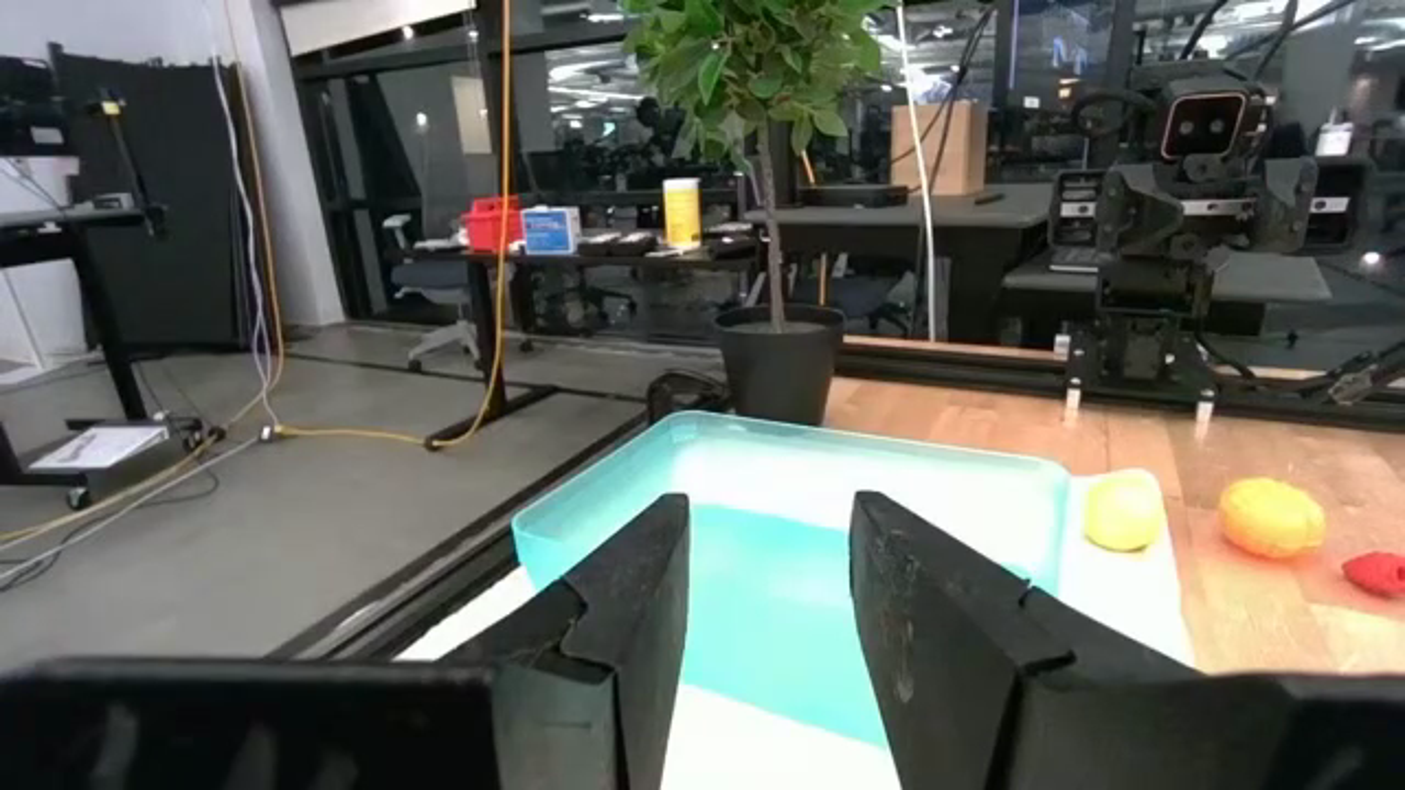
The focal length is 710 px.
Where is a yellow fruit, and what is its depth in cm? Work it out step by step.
Pixel: (1269, 514)
Edges: (1272, 479), (1272, 556)
Size in pixels = 556 - 479 = 77 px
Real size ≈ 4.7 cm
Distance = focal length × real size / size in pixels = 710 × 4.7 / 77 = 43.3 cm
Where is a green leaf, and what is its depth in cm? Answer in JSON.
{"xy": [826, 119], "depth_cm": 58.8}
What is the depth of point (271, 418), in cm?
321.0
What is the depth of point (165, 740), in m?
0.04
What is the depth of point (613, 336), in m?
4.02
